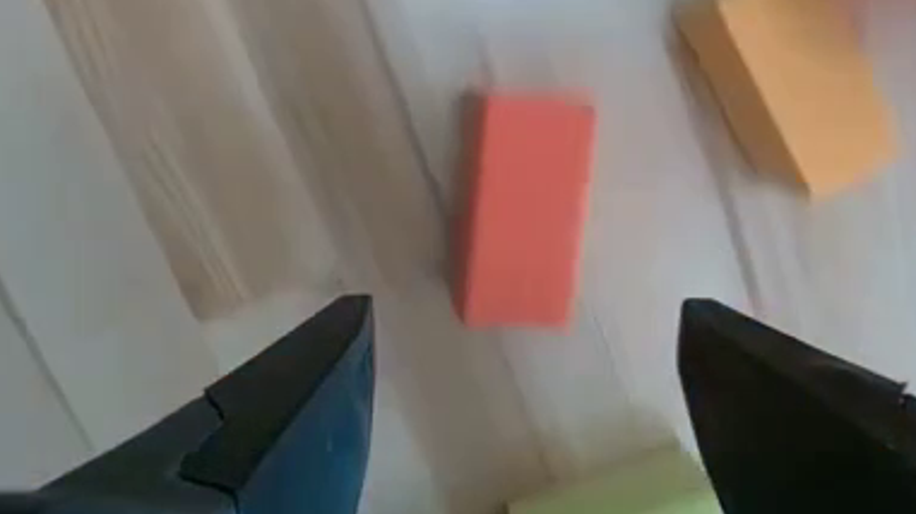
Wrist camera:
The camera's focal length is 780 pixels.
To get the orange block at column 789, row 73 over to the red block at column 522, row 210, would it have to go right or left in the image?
left
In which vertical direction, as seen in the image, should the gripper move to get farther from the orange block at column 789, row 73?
down
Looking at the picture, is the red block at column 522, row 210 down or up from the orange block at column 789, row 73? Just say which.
down
